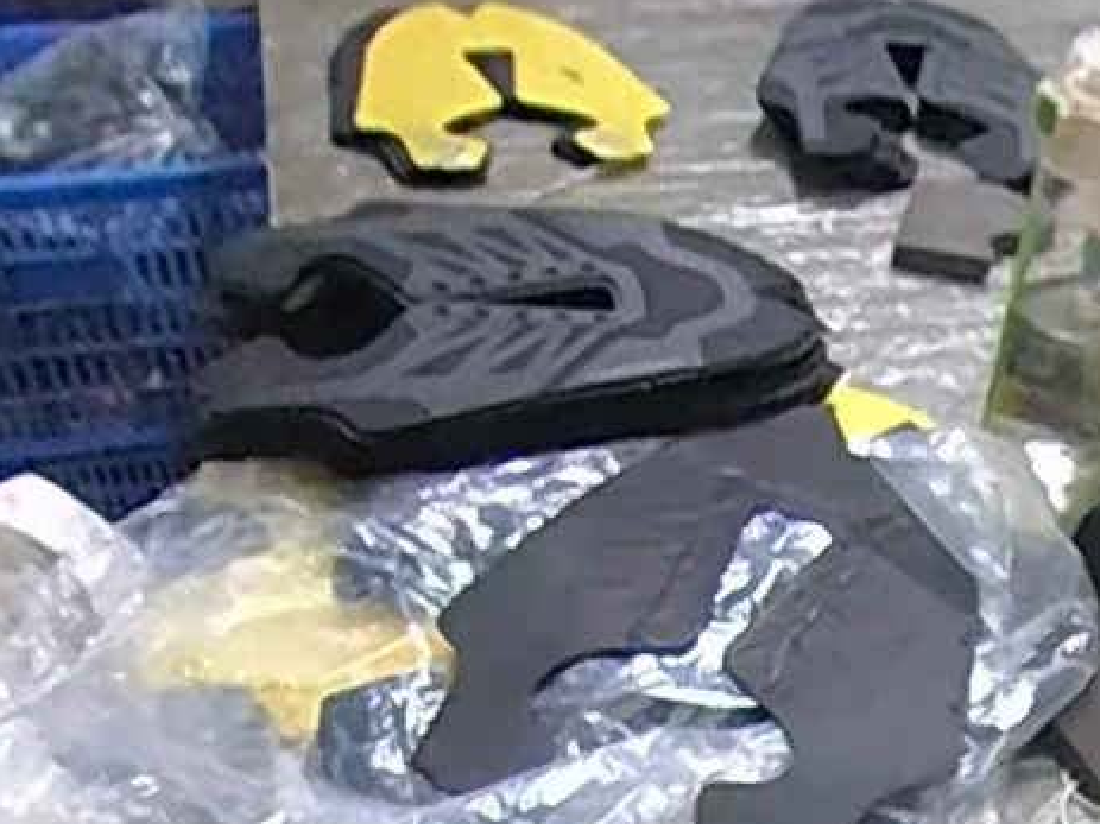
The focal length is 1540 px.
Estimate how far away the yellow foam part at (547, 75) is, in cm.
115.4
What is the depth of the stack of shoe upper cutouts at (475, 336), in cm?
80.7
